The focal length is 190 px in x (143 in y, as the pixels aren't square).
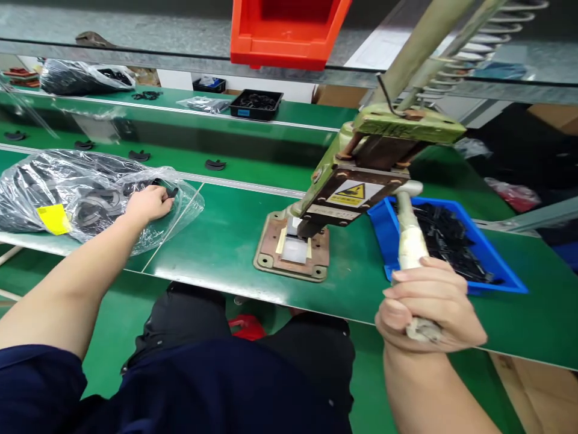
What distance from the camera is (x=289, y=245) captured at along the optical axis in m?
0.457

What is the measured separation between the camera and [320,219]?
1.169 ft

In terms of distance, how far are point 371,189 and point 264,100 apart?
1.265 m

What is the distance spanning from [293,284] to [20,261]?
1607 mm

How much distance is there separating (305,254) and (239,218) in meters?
0.224

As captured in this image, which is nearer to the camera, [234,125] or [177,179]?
[177,179]

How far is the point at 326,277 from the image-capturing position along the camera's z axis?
502 millimetres

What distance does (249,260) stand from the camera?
1.515 ft

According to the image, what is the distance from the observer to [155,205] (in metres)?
0.387

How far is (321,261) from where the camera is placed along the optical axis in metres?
0.482

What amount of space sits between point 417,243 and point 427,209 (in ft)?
1.596

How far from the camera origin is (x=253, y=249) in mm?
491

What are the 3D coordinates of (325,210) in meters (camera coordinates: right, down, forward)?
(0.053, -0.013, 0.330)

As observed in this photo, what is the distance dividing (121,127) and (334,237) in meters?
2.550

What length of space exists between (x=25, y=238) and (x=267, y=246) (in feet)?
2.117

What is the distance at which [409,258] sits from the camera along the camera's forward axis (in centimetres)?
28.1

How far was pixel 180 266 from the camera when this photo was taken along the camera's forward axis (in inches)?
15.58

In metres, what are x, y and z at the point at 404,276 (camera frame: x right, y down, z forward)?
(0.120, 0.087, 0.255)

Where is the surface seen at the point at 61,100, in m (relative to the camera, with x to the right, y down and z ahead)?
(-1.329, -0.934, 0.823)
